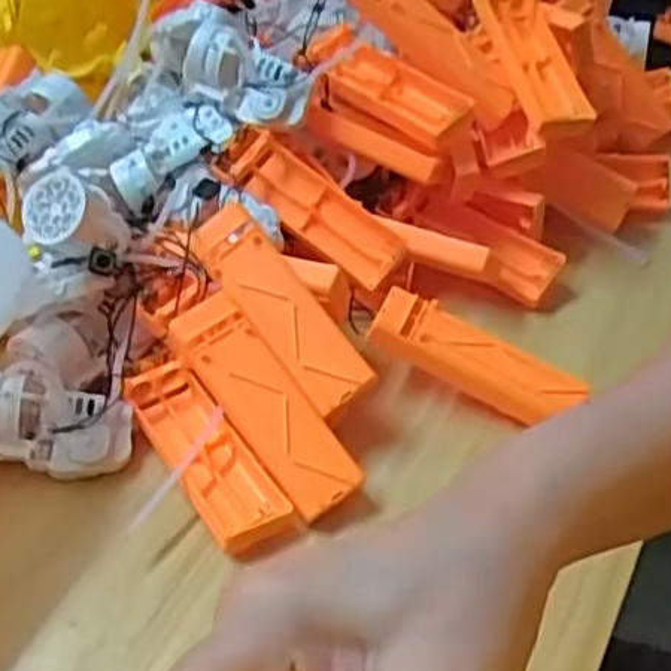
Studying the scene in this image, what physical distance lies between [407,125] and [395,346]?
0.128 metres

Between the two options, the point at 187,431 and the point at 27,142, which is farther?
the point at 27,142

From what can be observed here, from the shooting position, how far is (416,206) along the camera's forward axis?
0.545m

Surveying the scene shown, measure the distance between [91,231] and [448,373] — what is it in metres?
0.180

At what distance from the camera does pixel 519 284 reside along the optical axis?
0.523 metres

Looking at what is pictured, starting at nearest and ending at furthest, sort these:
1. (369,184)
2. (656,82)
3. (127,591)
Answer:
(127,591)
(369,184)
(656,82)

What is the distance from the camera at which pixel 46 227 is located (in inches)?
17.13

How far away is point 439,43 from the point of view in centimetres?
51.3

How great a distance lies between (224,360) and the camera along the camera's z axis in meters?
0.420

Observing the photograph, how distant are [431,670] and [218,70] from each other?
0.366m

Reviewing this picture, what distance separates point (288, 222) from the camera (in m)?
0.494

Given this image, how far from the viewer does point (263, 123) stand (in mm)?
497

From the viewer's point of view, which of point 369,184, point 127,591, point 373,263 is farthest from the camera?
point 369,184

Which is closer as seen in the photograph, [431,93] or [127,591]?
[127,591]

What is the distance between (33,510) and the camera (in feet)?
1.353

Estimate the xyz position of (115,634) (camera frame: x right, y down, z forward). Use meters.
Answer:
(-0.087, 0.118, 0.373)

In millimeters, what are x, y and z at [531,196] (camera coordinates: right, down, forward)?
(108, -77, 521)

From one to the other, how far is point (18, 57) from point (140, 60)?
0.254ft

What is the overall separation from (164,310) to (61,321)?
0.049 meters

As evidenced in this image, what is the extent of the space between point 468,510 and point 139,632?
175 millimetres

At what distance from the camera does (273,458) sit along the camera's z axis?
0.411m

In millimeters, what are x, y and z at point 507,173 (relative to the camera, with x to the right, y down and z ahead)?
(95, -89, 520)

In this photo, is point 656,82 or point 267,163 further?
point 656,82
